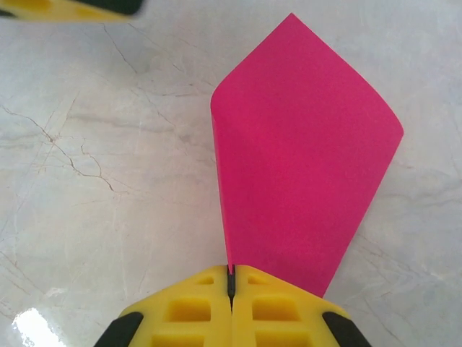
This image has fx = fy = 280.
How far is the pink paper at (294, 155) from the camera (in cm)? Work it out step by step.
Actual size: about 9.8 cm
Edge pixels: (212, 114), (373, 195)
Apparent size = sqrt((373 - 212)^2 + (195 - 114)^2) = 180 px
Distance = focal length * actual size / apparent size = 280 * 9.8 / 180 = 15.2 cm
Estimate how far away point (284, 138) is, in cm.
15.7
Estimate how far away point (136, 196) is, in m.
0.148
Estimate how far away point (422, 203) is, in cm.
14.5
